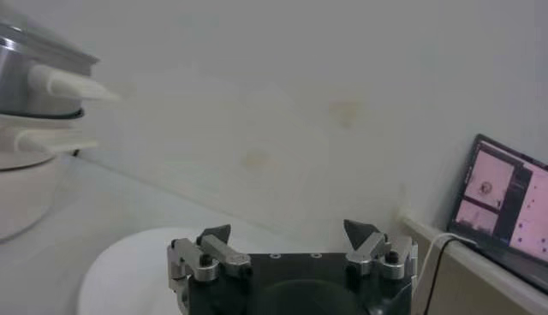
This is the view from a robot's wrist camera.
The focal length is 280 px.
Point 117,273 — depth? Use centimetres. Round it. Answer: 31 centimetres
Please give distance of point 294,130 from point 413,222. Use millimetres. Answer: 367 millimetres
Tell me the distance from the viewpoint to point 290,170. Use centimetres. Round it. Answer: 65 centimetres
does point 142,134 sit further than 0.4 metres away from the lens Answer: yes
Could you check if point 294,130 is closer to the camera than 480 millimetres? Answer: no
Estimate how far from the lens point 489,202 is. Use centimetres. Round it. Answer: 69 centimetres
